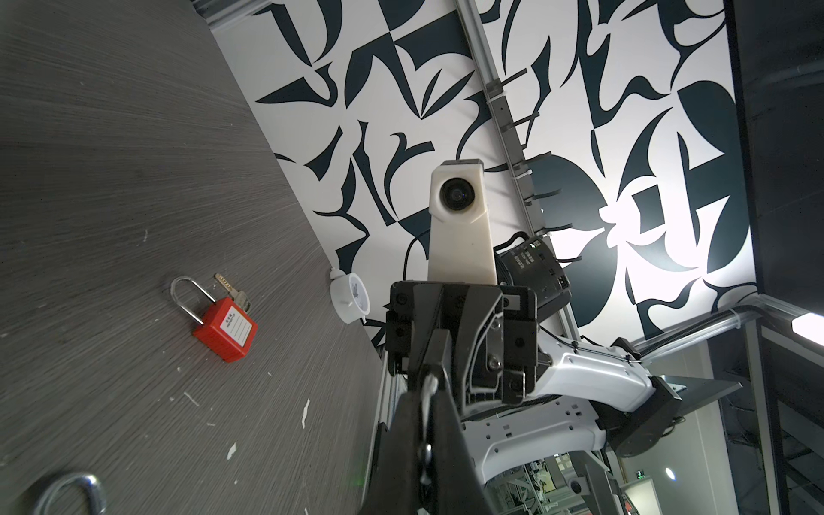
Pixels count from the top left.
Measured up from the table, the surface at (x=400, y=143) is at 22.8 centimeters.
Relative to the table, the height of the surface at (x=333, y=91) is 14.1 centimeters.
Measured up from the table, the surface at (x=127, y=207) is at 0.0 centimeters.
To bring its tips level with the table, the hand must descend 20.8 centimeters.
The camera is 23.7 centimeters above the table.
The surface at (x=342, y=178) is 8.4 centimeters above the table.
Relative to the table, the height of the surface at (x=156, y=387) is 0.0 centimeters.
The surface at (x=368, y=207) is 10.8 centimeters above the table.
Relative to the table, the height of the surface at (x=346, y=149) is 11.6 centimeters.
